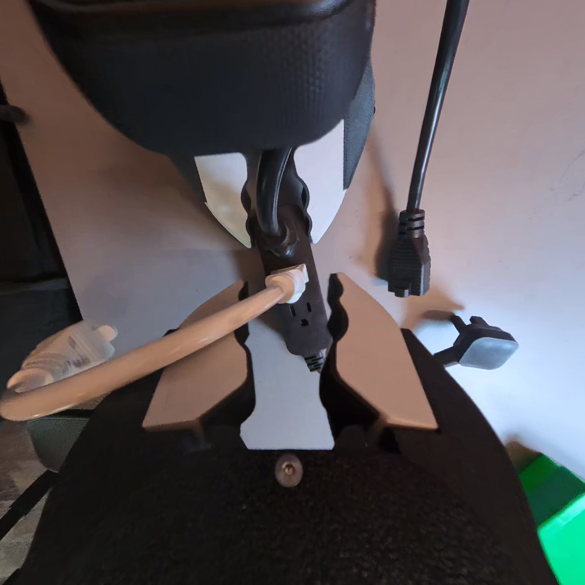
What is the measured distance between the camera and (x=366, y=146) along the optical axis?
185 millimetres

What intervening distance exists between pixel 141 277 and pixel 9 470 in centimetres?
183.3

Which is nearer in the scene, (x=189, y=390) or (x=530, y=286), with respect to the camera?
(x=189, y=390)

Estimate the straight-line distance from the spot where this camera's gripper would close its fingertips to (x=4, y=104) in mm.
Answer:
246

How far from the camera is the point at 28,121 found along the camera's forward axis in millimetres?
179

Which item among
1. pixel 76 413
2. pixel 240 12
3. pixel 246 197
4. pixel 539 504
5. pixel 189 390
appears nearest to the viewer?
pixel 240 12

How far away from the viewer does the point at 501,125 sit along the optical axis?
0.18 metres

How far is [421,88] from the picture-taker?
17.5 cm

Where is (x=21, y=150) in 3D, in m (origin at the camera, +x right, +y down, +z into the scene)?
(-0.207, -0.108, 0.188)

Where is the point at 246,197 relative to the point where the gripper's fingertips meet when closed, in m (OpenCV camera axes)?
(-0.029, -0.052, 0.013)

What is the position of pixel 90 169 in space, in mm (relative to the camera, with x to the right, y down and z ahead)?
(-155, -94, 188)

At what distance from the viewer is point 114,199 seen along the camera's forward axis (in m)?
0.19

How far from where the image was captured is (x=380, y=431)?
2.50 inches

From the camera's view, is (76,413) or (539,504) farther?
(76,413)

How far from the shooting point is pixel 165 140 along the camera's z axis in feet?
0.14

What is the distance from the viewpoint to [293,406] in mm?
247

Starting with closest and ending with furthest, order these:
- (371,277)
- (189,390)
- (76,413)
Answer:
(189,390) < (371,277) < (76,413)

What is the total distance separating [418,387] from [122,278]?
23.3 centimetres

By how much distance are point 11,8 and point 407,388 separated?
31.9 cm

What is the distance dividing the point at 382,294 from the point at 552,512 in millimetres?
251

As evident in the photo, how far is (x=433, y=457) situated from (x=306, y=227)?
148 mm

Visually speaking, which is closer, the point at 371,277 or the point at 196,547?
the point at 196,547

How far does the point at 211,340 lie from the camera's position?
0.258 feet

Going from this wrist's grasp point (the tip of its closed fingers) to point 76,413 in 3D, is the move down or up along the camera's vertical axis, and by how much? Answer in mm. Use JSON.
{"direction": "down", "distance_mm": 163}

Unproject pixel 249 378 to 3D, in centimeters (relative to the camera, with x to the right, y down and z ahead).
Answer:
(-1.3, 2.6, 7.3)

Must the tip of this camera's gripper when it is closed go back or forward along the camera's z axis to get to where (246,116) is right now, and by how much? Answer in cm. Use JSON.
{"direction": "back", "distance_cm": 10.4}

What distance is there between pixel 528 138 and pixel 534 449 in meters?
0.30
